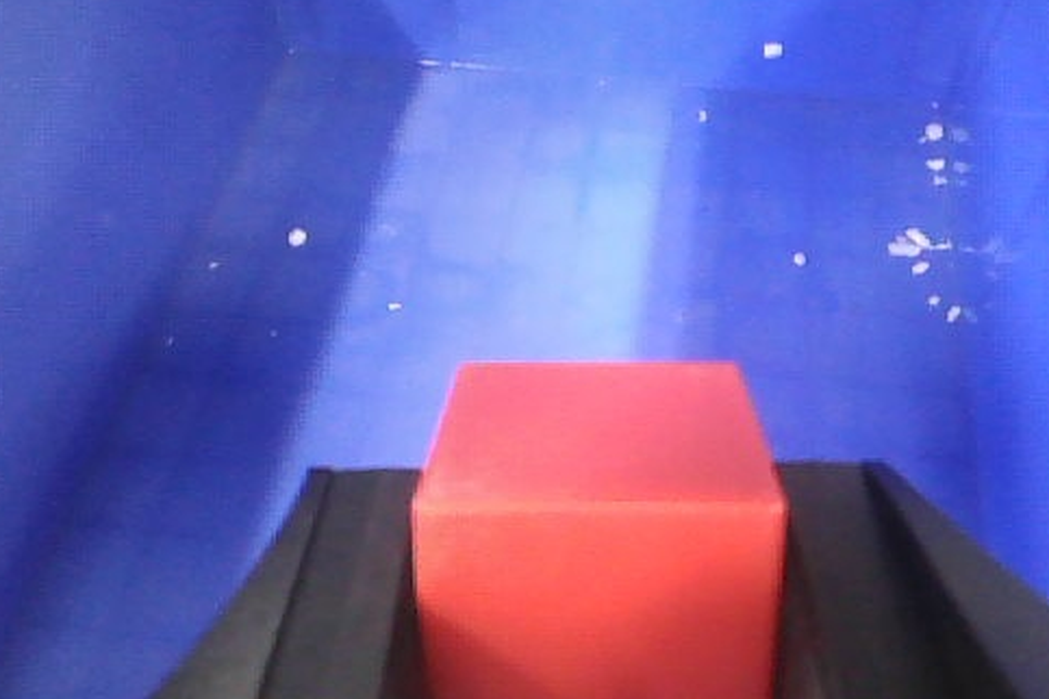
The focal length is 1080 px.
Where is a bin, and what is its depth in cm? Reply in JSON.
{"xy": [326, 83], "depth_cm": 50.2}
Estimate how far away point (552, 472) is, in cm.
10.0
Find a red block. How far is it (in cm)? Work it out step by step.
Pixel: (598, 511)
Opposite edges: (418, 582), (778, 582)
Size in pixels = 778 - 418 = 360 px
Real size ≈ 3.2 cm
Depth = focal length * real size / size in pixels = 1080 * 3.2 / 360 = 9.6 cm
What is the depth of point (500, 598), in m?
0.098
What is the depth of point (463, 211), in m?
0.453
